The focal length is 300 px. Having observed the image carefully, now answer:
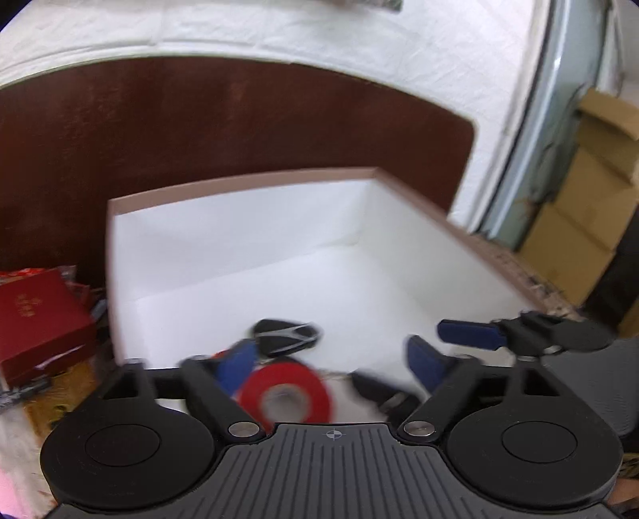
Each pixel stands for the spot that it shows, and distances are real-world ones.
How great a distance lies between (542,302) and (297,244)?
282 mm

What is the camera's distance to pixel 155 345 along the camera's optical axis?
0.782 feet

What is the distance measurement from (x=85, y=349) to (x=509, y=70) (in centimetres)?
80.6

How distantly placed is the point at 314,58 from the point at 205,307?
29.5cm

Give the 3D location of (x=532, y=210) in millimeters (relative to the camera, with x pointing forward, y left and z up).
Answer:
(994, -817, 248)

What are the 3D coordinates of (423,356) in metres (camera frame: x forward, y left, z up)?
(0.124, -0.040, -0.037)

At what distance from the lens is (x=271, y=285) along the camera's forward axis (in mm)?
334

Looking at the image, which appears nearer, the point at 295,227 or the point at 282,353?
the point at 282,353

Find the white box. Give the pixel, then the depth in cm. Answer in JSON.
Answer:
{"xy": [239, 192], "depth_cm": 27.1}

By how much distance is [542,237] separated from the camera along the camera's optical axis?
3.222 ft

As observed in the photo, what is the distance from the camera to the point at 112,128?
0.179 m

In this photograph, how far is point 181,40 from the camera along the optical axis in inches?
7.26

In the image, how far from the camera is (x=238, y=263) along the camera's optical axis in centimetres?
32.7

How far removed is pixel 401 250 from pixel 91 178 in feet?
1.141

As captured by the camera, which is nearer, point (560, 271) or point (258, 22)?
point (258, 22)

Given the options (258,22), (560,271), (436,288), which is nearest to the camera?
(258,22)

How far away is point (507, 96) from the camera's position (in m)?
0.506

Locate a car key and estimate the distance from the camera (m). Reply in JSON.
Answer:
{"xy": [286, 337], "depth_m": 0.270}

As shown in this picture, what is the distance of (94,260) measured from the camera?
23.2cm
